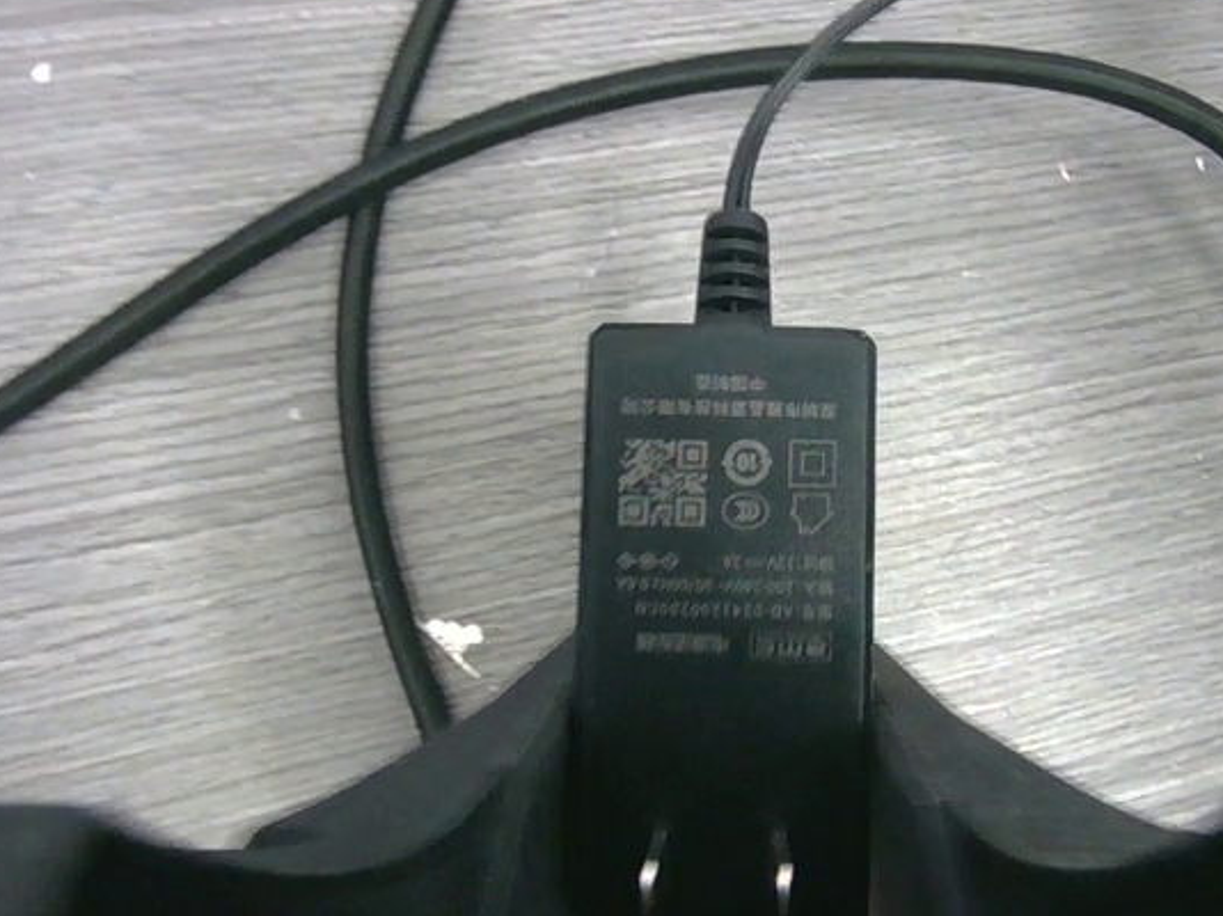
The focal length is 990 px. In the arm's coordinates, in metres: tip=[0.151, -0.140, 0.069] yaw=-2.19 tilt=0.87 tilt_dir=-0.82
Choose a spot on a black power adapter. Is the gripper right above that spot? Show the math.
Black power adapter: at (713, 802)
Where the gripper would land: (720, 658)
Error right in the picture ≈ -0.009 m
Error up in the picture ≈ -0.010 m
Picture right, in the arm's axes = (cos(yaw), sin(yaw)) = (cos(-2.19), sin(-2.19)) = (-0.580, -0.814)
Picture up, in the arm's axes = (-sin(yaw), cos(yaw)) = (0.814, -0.580)
Move = error right · picture right + error up · picture up = -0.009 · (-0.580, -0.814) + (-0.010) · (0.814, -0.580) = (-0.003, 0.013) m
Target = tip + move = (0.151, -0.140) + (-0.003, 0.013) = (0.148, -0.127) m
Length of the move = √((-0.003)² + 0.013²) = 0.013 m
Lined up (within 0.02 m)? 0.013 < 0.02, so yes
